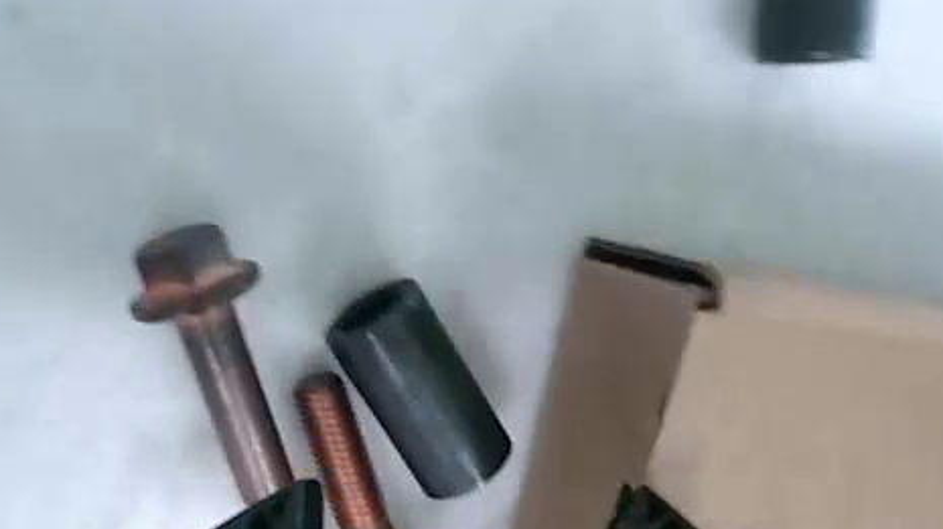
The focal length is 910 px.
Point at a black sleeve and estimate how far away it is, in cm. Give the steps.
Location: (418, 390)
Opposite edges: (361, 295), (476, 487)
Apparent size = sqrt((476 - 361)^2 + (487 - 295)^2) = 224 px
Physical size: about 3.7 cm
Depth = focal length * physical size / apparent size = 910 * 3.7 / 224 = 15.0 cm
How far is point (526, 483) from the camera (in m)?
0.173
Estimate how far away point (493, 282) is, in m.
0.161
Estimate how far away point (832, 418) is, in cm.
18.8
